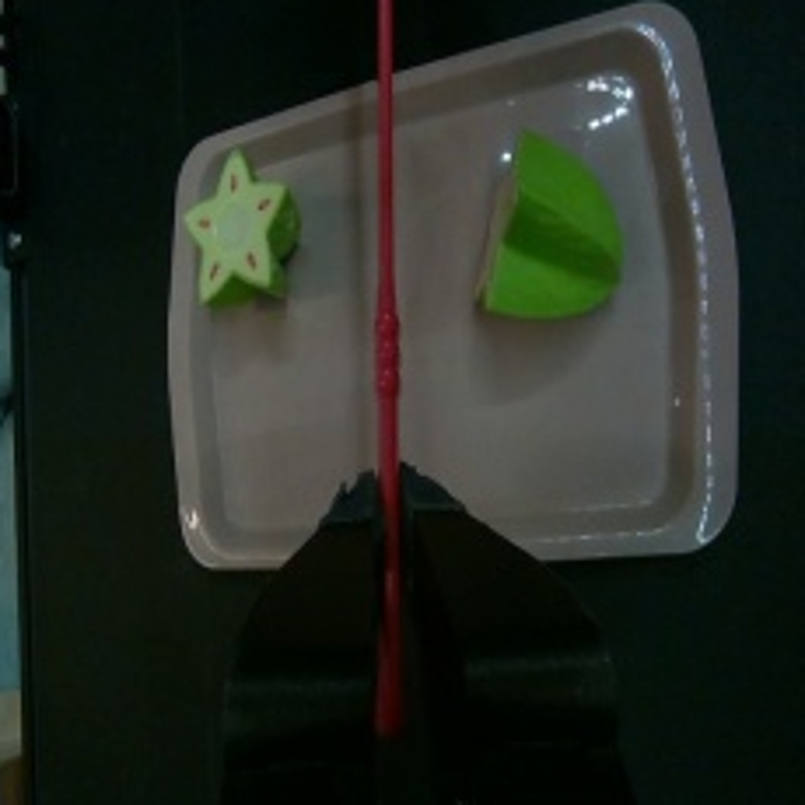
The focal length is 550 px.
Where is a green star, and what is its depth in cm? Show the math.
Position in the image: (232, 225)
Edges: (195, 234), (298, 217)
Size in the image = √((298 − 195)² + (234 − 217)²) = 104 px
Real size ≈ 4.4 cm
Depth = focal length × real size ÷ size in the image = 550 × 4.4 ÷ 104 = 23.3 cm
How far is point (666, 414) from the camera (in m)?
0.194
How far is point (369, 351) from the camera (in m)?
0.233
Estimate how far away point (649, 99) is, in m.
0.204
